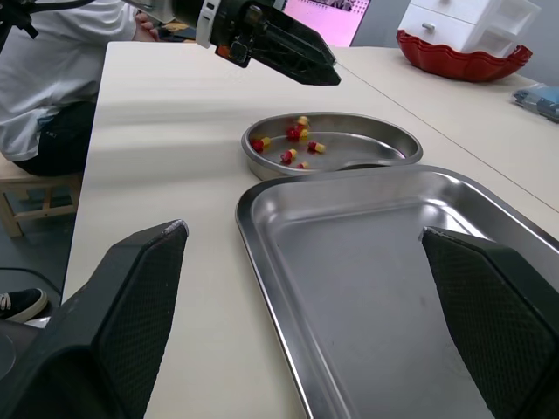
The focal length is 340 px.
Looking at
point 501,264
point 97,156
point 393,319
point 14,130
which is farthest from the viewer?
point 14,130

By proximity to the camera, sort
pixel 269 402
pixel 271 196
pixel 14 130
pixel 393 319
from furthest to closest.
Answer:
pixel 14 130
pixel 271 196
pixel 393 319
pixel 269 402

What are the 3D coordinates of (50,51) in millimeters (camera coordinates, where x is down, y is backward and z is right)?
(-418, -867, -587)

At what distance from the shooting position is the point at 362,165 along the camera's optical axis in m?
0.292

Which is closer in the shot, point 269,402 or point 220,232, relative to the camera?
point 269,402

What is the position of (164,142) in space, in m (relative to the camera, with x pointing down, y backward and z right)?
(-0.075, -0.360, -0.120)

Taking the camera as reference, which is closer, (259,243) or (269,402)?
(269,402)

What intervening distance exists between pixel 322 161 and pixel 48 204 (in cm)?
109.4

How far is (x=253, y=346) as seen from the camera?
18.3cm

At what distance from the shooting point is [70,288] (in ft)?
0.675

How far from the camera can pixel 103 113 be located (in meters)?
0.399

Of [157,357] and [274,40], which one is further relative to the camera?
[274,40]

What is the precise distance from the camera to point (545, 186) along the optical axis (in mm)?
357

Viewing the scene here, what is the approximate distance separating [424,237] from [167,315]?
7.7cm

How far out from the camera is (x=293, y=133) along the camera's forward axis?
35.6 cm

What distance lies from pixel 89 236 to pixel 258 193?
12.8 cm

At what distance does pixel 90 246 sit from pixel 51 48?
2.938 ft

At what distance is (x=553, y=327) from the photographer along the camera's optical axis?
2.21 inches

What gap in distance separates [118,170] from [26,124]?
771mm

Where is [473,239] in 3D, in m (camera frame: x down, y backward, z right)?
(0.006, -0.082, 0.048)

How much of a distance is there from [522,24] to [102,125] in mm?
696

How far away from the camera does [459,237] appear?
8.5 centimetres

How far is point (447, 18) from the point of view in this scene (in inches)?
23.42
